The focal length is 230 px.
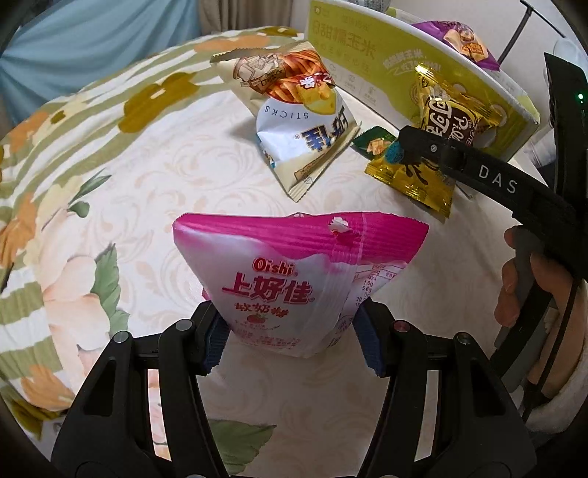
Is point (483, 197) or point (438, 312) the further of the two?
point (483, 197)

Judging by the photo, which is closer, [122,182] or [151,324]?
[151,324]

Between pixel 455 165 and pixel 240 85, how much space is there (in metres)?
0.14

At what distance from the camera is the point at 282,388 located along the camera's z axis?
0.11 metres

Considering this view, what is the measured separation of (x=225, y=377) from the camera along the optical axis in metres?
0.11

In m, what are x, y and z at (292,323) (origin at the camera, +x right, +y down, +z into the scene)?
(-0.001, 0.037, 0.080)

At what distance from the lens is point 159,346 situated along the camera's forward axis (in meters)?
0.06

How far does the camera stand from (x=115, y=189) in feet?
0.50

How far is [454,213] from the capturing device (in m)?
0.18

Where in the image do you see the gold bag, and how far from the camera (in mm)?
(452,110), 117 mm

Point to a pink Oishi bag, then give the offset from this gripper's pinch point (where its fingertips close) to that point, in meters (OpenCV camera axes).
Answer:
[300,272], offset (0.002, -0.021, -0.066)

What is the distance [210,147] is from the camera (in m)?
0.18

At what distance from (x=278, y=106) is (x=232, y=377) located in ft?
0.59

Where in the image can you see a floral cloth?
[74,184]

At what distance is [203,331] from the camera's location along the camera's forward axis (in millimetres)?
74

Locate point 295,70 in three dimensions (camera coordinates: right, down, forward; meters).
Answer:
(0.001, -0.112, 0.138)

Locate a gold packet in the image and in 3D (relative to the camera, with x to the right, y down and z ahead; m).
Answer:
(412, 177), at (0.099, -0.041, 0.172)

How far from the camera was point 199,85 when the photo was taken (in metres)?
0.51

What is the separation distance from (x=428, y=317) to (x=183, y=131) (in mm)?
268

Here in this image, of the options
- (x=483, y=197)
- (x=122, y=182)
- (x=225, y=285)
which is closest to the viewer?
(x=225, y=285)

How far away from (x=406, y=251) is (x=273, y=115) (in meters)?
0.13

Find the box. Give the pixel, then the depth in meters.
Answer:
[368,55], 0.194 meters
